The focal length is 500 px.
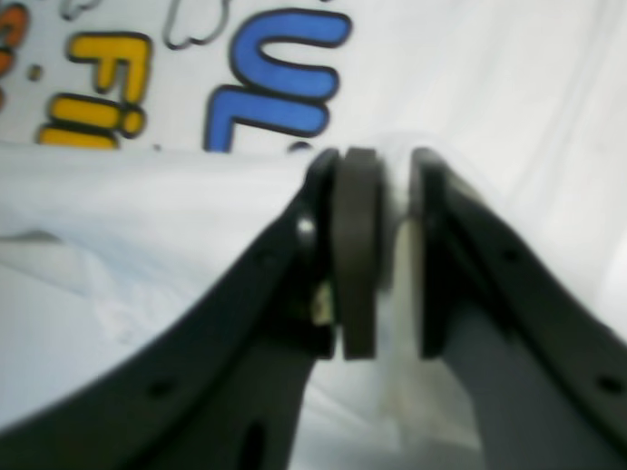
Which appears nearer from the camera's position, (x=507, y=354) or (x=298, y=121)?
(x=507, y=354)

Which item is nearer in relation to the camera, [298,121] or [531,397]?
[531,397]

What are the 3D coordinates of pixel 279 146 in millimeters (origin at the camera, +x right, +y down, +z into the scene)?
(-16, -45, 255)

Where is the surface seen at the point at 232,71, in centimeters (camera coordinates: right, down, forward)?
(-4.2, -8.9, 27.4)

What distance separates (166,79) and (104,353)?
0.499 ft

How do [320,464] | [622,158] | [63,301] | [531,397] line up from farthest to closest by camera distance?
[63,301] → [320,464] → [622,158] → [531,397]

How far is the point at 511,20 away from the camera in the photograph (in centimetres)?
20.4

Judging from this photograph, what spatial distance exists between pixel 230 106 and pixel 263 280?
0.679ft

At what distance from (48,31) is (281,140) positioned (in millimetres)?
202

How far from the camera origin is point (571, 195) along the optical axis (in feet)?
0.585

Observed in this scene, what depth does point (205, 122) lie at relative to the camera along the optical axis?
10.94 inches

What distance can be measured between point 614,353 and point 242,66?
0.817ft

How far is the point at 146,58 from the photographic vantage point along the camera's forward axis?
30.6 centimetres

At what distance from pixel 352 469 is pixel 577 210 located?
0.474ft

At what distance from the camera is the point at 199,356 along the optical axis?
6.7cm

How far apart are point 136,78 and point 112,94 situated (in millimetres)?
19

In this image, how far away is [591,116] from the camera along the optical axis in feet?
0.589

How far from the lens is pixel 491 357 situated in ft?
0.249

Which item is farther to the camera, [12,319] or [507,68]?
[12,319]

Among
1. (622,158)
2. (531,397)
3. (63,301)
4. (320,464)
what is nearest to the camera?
(531,397)

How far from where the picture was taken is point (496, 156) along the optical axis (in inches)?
7.71

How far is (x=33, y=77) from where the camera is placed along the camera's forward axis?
352 millimetres

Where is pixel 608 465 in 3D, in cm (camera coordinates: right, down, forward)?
(3.0, 2.4, 4.8)
